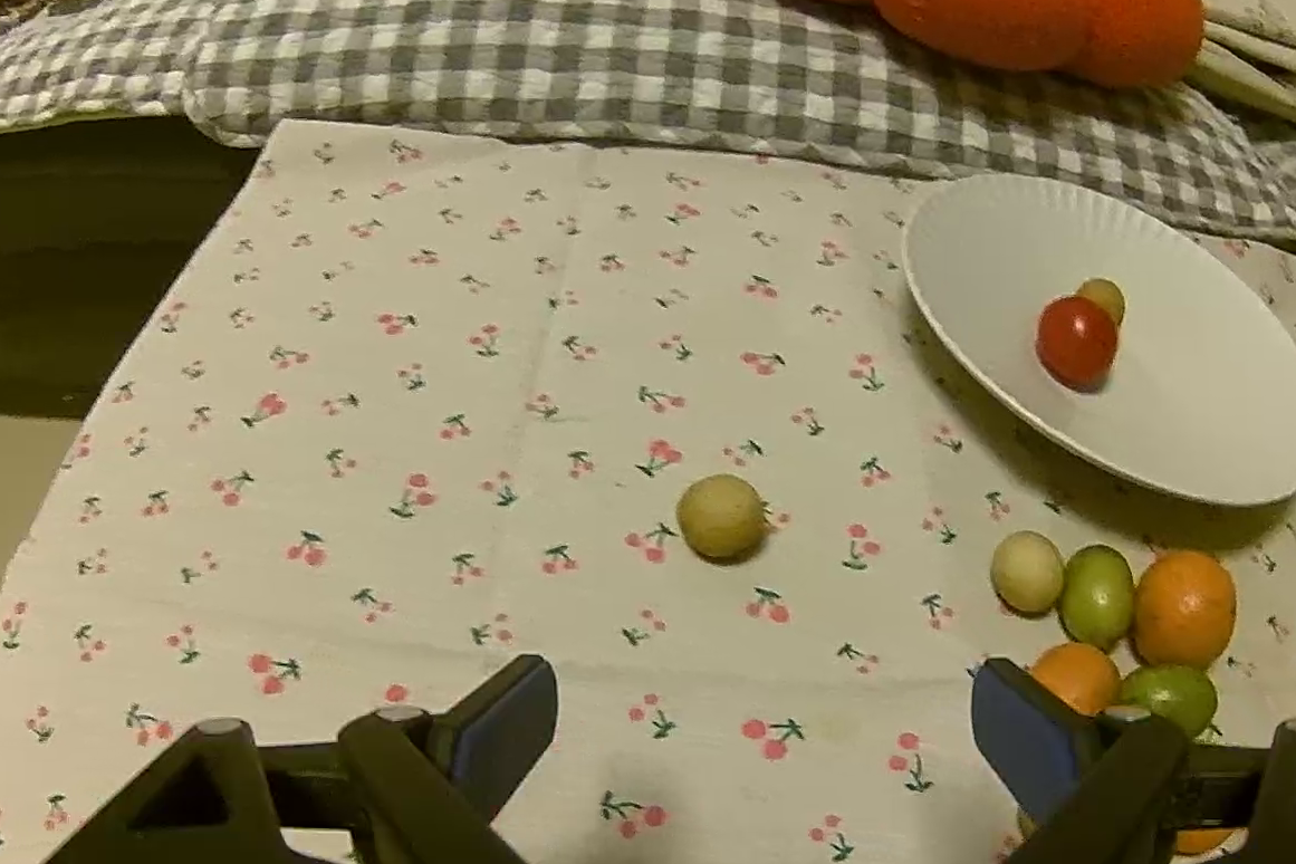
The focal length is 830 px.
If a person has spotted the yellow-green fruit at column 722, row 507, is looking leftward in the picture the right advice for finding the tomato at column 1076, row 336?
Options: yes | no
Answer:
no
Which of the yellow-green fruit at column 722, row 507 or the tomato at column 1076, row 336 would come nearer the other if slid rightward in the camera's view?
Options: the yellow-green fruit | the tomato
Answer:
the yellow-green fruit
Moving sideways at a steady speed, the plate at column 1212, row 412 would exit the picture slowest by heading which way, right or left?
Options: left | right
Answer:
left
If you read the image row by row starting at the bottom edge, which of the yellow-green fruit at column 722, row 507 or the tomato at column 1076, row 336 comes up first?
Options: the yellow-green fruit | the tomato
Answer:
the yellow-green fruit
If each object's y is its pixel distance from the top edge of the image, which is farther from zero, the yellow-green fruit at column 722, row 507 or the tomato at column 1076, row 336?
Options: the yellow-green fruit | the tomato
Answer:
the yellow-green fruit
